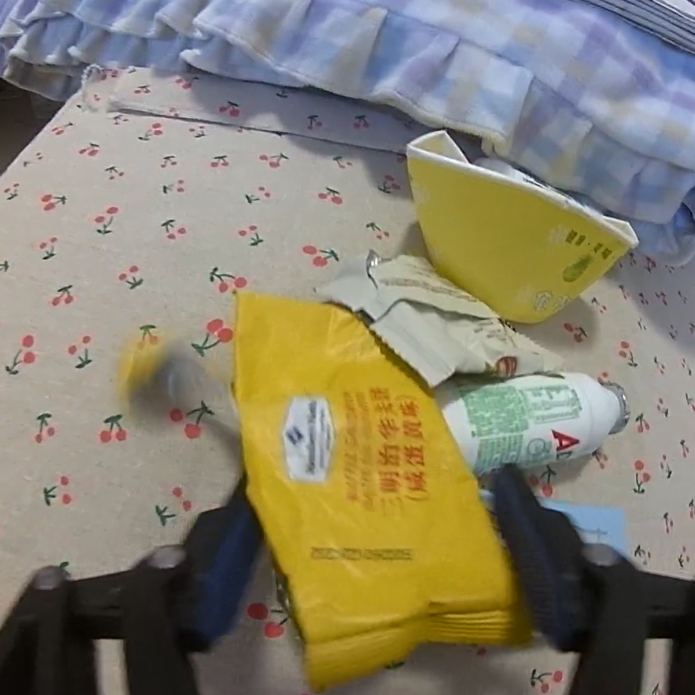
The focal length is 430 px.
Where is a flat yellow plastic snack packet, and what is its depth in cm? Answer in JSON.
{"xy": [372, 484], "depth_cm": 10.7}
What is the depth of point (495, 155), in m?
0.230
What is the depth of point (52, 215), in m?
0.162
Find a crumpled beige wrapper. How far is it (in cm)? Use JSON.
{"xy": [435, 323], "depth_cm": 15.7}
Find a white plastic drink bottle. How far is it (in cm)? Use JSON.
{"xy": [523, 421], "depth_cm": 15.3}
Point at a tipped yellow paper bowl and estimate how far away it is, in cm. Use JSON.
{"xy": [505, 250], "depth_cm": 18.8}
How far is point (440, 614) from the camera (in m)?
0.088
